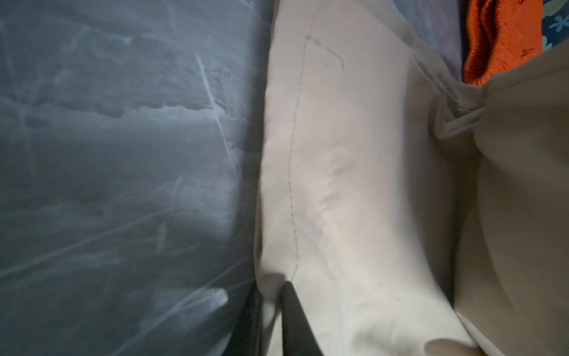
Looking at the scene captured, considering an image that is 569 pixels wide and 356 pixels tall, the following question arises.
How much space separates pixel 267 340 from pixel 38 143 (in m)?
0.11

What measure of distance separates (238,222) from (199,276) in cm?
2.6

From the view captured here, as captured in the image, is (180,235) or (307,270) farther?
(307,270)

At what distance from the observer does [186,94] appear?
0.08 m

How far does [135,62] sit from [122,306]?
8.3cm

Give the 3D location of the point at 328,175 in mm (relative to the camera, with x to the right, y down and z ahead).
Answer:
(30, -2, 107)

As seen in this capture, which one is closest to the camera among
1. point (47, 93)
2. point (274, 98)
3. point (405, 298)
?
point (47, 93)

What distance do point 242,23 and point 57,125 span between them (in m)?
0.08

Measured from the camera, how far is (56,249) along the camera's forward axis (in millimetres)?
63

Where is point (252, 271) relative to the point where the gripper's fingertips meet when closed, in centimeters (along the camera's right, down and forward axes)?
(-0.9, -1.0, 0.2)

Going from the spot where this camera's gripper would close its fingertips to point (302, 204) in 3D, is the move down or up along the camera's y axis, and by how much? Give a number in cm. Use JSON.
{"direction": "up", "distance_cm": 3.9}

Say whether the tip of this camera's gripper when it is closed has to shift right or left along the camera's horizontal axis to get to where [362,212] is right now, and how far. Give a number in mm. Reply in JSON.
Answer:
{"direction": "right", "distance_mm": 53}

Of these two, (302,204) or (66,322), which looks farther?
(302,204)

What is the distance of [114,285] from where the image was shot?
2.75 inches

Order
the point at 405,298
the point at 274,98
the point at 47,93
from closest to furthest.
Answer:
the point at 47,93 < the point at 274,98 < the point at 405,298

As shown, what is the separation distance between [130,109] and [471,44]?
1.144 ft

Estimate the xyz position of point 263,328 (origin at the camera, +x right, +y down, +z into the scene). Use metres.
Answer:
(-0.004, 0.061, 0.087)

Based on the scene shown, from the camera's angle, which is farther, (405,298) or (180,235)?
(405,298)

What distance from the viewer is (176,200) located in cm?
8.0

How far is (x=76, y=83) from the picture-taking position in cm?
6.5

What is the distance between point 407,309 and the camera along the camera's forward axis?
13.1 cm

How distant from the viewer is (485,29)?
23.2 centimetres

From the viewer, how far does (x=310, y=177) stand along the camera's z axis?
4.06 inches

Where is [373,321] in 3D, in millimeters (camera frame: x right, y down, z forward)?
(62, 82, 123)

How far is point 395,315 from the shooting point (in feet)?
0.42

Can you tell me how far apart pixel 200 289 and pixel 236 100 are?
80 millimetres

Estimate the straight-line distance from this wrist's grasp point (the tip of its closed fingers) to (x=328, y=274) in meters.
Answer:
0.04
